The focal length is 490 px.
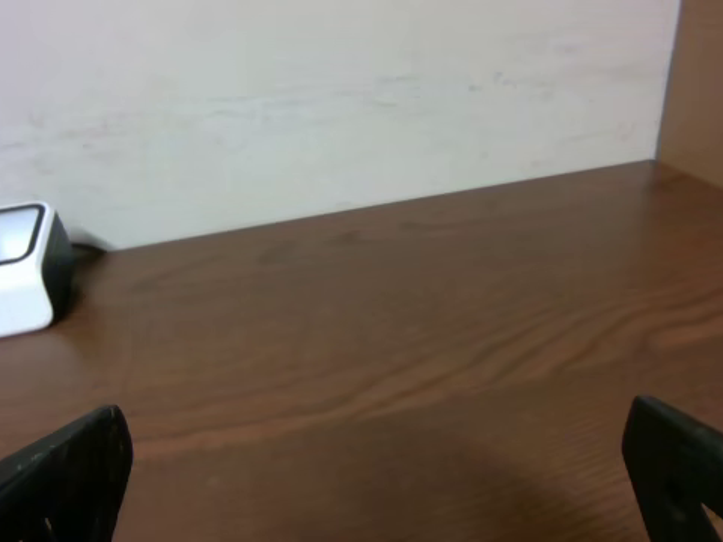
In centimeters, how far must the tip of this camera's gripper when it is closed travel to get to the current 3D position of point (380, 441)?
23.0

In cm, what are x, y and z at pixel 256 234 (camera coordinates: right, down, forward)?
(-12.9, -4.6, 60.5)

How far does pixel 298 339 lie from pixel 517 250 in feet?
0.811

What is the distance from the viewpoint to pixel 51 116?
0.514m

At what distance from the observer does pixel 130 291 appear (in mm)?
511

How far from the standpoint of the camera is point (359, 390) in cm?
35.4

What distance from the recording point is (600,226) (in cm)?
53.5

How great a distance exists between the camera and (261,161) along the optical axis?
1.915 ft

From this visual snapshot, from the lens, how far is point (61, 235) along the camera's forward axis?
50.8cm

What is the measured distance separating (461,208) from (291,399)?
1.164 feet

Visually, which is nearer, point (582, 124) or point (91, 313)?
point (91, 313)

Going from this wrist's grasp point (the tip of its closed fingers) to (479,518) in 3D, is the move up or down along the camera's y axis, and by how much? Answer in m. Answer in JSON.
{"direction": "down", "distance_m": 0.098}

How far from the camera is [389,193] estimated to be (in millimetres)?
638

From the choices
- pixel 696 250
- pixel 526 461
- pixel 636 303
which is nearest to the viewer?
pixel 526 461

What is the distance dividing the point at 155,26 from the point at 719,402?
582mm

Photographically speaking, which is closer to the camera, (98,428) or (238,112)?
(98,428)

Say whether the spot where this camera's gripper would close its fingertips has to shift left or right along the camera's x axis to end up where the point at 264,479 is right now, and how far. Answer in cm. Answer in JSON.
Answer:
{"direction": "left", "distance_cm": 6.0}

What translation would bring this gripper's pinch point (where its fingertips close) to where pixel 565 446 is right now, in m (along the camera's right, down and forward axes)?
(0.123, 0.072, 0.199)

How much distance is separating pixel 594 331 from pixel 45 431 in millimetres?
415

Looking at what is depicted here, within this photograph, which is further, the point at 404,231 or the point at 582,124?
the point at 582,124

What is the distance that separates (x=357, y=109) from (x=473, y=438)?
410 millimetres

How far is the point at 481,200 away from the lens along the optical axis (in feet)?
2.042

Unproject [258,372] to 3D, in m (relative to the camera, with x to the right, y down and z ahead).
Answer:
(-0.080, 0.079, 0.381)

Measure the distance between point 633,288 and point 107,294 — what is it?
51.2cm

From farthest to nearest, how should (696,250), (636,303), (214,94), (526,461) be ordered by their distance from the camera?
(214,94) > (696,250) > (636,303) > (526,461)

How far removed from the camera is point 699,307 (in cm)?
39.6

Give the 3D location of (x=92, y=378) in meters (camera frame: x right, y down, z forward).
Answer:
(-0.216, 0.086, 0.393)
